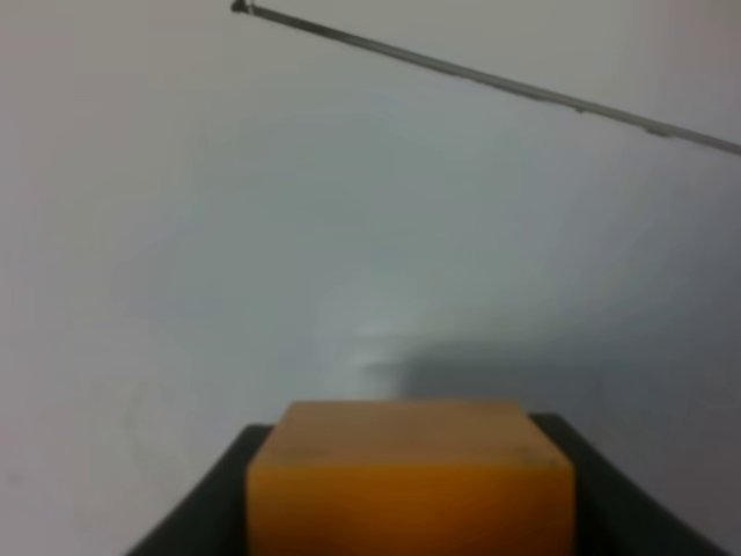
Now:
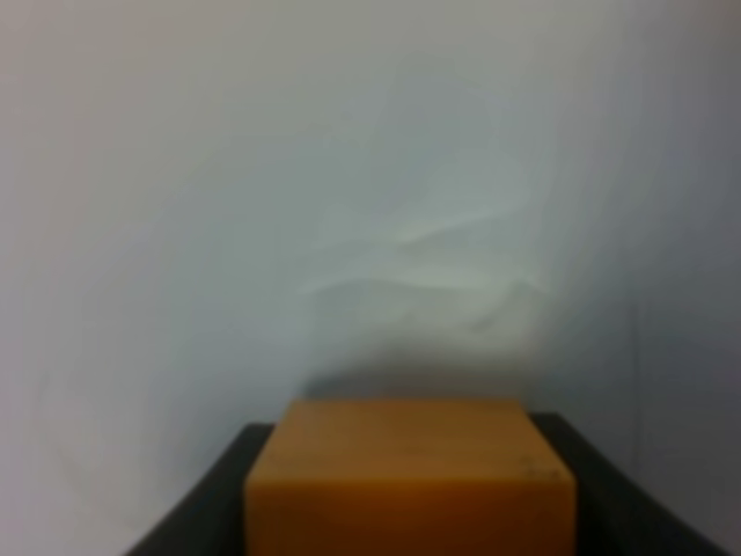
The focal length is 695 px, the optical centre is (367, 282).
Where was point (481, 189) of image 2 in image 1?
[513, 323]
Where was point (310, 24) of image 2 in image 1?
[417, 183]
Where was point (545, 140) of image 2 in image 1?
[565, 301]
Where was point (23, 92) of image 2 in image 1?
[195, 175]
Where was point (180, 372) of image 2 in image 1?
[263, 403]
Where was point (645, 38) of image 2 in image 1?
[644, 251]
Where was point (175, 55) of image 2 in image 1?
[315, 178]
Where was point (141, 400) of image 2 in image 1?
[228, 418]
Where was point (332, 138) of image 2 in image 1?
[415, 263]
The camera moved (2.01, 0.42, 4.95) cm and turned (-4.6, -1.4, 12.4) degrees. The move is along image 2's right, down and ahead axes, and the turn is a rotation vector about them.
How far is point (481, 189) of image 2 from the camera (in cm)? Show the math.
In image 1: (513, 323)
Lens distortion: small
Corrected for the turn = (513, 323) rotated by (4.6, 1.4, -12.4) degrees = (530, 233)
Parallax in x = 530 - 481 = 49 px
Pixels from centre = 530 - 367 = 163 px
Depth = (focal length * move right - pixels from centre * move ahead) / parallax = (695 * 2.01 - 163 * 4.95) / 49 = (1396.95 - 806.85) / 49 = 590.1 / 49 = 12.0 cm
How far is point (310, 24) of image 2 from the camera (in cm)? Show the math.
In image 1: (417, 183)
Lens distortion: small
Corrected for the turn = (417, 183) rotated by (4.6, 1.4, -12.4) degrees = (406, 115)
Parallax in x = 406 - 310 = 96 px
Pixels from centre = 406 - 367 = 39 px
Depth = (focal length * move right - pixels from centre * move ahead) / parallax = (695 * 2.01 - 39 * 4.95) / 96 = (1396.95 - 193.05) / 96 = 1203.9 / 96 = 12.5 cm
